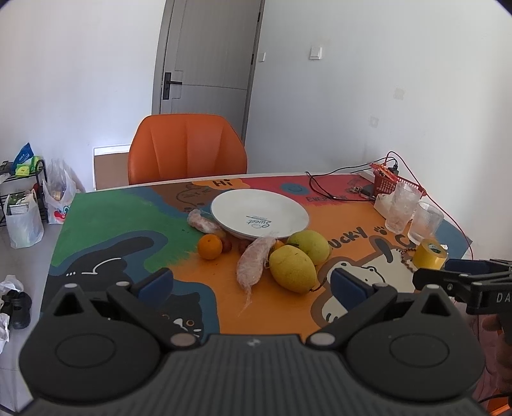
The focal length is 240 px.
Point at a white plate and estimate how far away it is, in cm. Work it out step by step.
Pixel: (260, 213)
Edge pixels: (212, 214), (308, 214)
Size in pixels = 308 - 212 = 96 px
Physical size: about 20.2 cm
Distance = focal length * physical size / size in pixels = 240 * 20.2 / 96 = 50.5 cm
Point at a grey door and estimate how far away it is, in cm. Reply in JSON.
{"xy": [208, 58], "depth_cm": 169.1}
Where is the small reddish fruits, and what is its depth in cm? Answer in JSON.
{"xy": [226, 245], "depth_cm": 40.8}
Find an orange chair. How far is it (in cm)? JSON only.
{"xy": [187, 150], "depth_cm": 91.9}
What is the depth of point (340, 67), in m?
1.103
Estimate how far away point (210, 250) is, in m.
0.375
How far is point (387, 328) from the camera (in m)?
0.059
